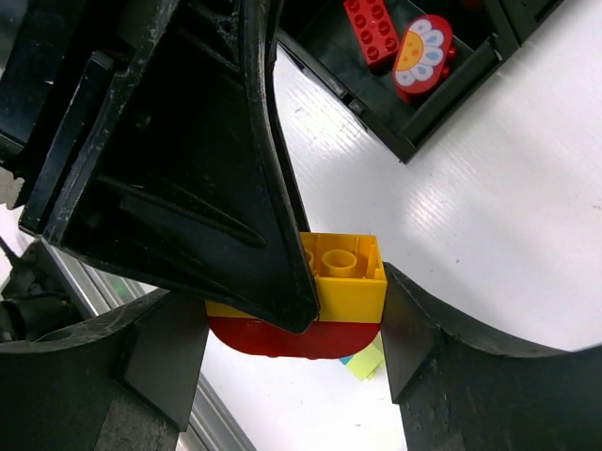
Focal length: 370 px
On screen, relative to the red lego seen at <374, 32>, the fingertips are lower.
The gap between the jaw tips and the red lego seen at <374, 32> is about 26 centimeters.
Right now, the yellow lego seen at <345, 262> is 2 centimeters from the gripper tips.
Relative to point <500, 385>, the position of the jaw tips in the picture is higher.
